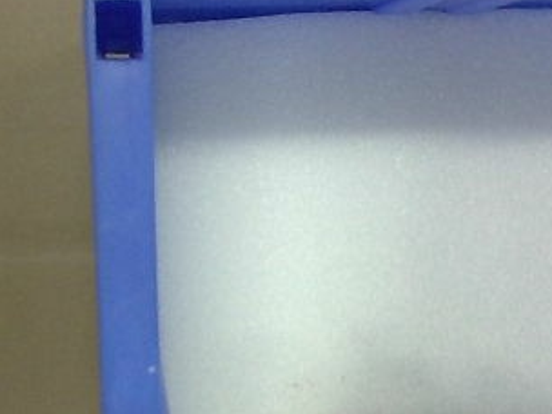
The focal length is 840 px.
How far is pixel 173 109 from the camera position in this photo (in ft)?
0.88

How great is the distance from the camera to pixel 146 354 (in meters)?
0.17

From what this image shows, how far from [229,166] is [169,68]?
36 mm

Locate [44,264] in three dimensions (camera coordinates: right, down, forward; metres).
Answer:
(-0.076, 0.019, 0.269)

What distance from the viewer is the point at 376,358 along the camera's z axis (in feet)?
0.95

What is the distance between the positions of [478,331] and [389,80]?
0.09m

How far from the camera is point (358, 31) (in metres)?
0.28

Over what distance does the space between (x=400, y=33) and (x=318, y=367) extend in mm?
113

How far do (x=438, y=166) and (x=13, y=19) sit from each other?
0.14m

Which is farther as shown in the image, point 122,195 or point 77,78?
point 77,78

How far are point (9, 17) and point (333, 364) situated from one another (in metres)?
0.15

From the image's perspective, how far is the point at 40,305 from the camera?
272mm

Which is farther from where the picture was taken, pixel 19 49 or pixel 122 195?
pixel 19 49

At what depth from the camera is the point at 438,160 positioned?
0.29m

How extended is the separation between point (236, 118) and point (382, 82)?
4.8 cm

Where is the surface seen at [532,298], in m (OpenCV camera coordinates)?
(0.089, 0.032, 0.302)

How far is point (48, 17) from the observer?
260mm

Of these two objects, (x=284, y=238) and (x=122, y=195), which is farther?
(x=284, y=238)

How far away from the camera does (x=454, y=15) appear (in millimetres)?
283

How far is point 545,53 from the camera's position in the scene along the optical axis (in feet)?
0.96

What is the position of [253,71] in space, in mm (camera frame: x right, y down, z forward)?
(-7, -43, 271)
